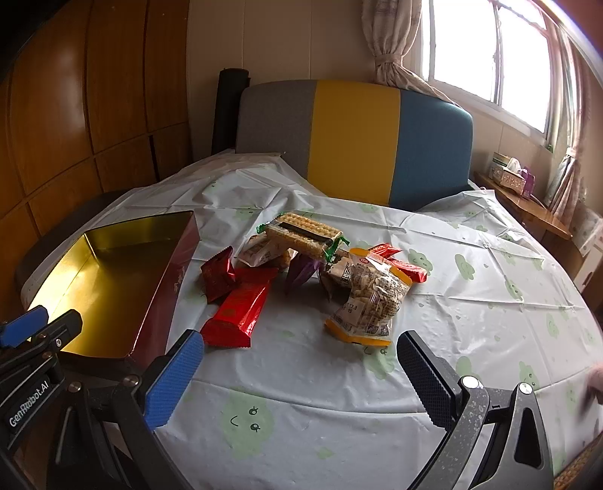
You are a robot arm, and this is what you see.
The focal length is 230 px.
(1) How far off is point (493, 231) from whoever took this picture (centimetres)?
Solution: Roughly 55.5 centimetres.
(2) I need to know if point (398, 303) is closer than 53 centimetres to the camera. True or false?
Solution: True.
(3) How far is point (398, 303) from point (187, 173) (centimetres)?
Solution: Roughly 80.2 centimetres.
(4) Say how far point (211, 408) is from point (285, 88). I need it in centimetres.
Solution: Roughly 115.7 centimetres.
